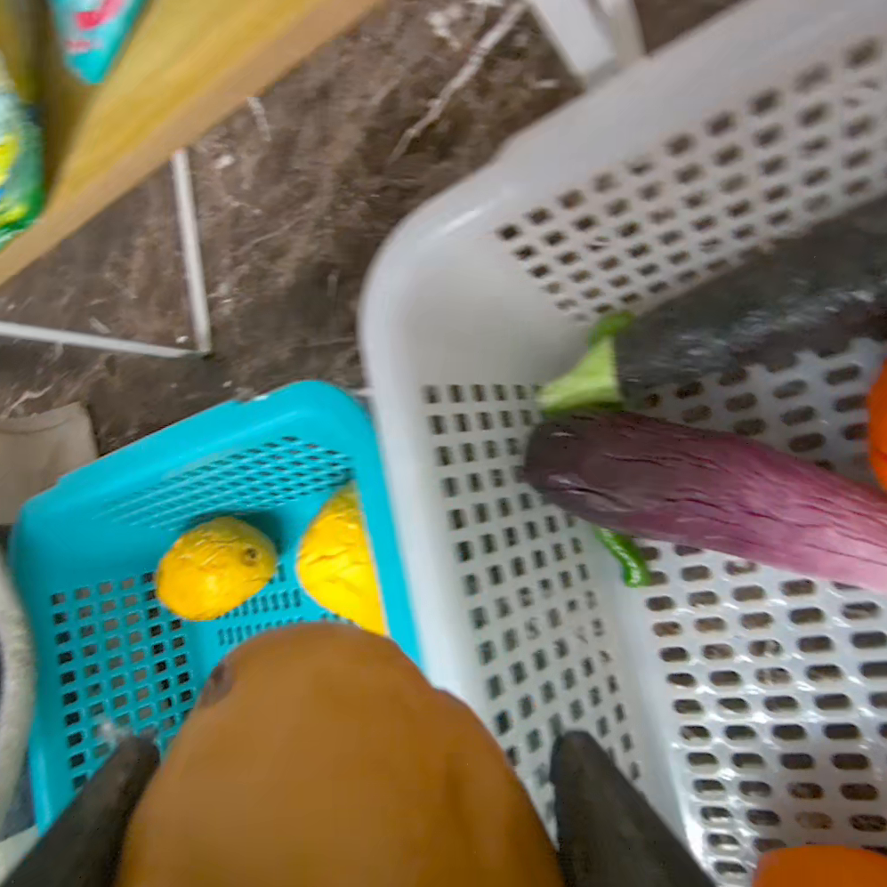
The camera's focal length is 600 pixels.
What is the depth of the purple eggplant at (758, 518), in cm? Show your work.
Actual size ≈ 3.4 cm
Edges: (749, 558), (775, 450)
Size in pixels = √((775 − 749)² + (558 − 450)²) = 111 px
Depth = focal length × actual size ÷ size in pixels = 600 × 3.4 ÷ 111 = 18.4 cm
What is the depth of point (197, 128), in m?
0.18
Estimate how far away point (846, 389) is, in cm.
21.4
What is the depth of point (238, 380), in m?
0.39
